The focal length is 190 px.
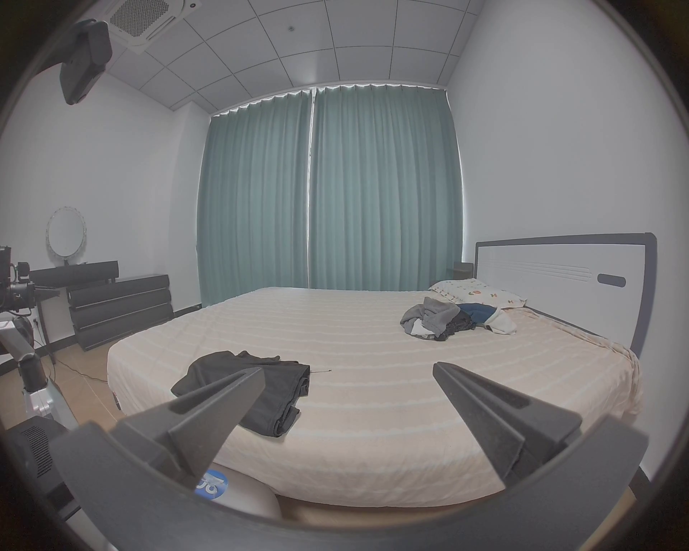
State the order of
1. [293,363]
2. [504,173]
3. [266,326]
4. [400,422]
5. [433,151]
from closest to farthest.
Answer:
[400,422]
[293,363]
[266,326]
[504,173]
[433,151]

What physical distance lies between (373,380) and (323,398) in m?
0.139

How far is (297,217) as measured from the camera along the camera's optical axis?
6.421ft

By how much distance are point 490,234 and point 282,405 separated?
179.6 cm

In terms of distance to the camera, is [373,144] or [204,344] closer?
[204,344]

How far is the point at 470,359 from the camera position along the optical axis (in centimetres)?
49.2

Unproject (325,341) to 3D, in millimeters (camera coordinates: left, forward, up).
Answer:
(67, 665, -241)

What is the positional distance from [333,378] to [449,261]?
1.888 m

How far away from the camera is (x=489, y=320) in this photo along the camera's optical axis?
26.45 inches

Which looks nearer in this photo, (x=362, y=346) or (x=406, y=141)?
(x=362, y=346)

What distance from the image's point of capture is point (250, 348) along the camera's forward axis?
580 millimetres

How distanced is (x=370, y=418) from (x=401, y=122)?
2516 millimetres

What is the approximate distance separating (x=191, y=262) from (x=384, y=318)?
8.362 ft

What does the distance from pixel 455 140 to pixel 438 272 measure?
5.088 feet

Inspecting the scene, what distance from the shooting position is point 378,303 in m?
1.229

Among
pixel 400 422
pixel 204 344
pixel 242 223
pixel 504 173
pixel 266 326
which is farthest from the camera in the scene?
pixel 242 223

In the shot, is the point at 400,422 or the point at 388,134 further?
the point at 388,134

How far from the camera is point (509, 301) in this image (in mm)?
892

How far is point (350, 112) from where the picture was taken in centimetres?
173.7

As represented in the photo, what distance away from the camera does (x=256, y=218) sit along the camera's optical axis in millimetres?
2019

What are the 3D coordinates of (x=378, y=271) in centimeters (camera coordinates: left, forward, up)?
(-36.3, 193.7, 5.1)

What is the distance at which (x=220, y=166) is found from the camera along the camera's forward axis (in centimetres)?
198.9

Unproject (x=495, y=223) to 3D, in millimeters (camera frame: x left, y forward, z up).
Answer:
(-1240, 1230, 432)
